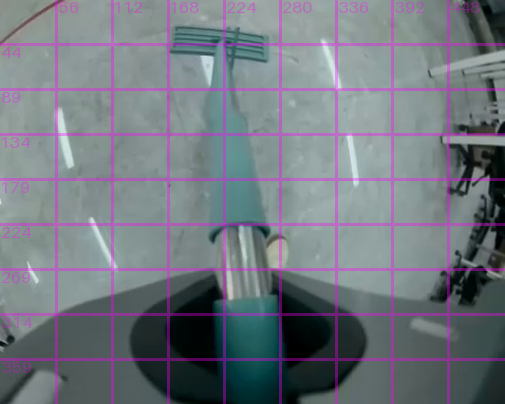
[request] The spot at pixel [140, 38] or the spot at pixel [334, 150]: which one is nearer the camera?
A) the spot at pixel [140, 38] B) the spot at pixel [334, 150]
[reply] A) the spot at pixel [140, 38]
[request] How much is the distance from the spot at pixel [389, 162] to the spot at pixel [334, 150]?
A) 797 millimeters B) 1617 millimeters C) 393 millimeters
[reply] C) 393 millimeters
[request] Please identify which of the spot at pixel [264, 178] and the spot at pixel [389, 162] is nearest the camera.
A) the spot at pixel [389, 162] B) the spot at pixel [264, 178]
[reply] B) the spot at pixel [264, 178]
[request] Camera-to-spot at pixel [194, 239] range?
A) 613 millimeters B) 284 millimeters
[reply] A) 613 millimeters
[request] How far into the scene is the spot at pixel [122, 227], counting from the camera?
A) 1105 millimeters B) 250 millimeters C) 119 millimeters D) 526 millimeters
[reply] D) 526 millimeters
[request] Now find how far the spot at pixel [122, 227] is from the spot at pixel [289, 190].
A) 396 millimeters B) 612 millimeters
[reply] B) 612 millimeters
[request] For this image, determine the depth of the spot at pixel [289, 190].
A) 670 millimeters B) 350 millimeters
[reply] A) 670 millimeters
